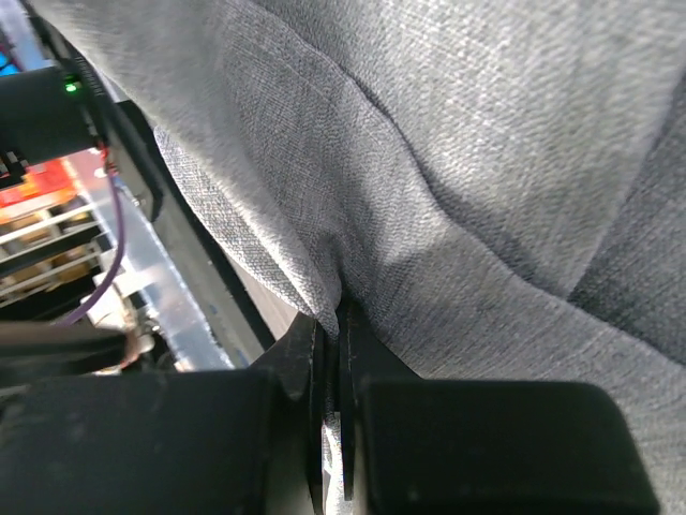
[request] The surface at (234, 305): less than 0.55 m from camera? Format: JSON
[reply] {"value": true}
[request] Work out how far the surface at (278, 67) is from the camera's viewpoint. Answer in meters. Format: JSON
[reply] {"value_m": 0.114}
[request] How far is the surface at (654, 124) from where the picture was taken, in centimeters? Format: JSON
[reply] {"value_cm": 6.1}
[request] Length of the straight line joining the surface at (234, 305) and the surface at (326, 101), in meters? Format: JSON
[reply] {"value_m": 0.222}
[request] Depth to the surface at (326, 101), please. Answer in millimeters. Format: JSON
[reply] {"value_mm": 108}
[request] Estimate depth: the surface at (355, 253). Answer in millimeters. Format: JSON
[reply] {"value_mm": 119}
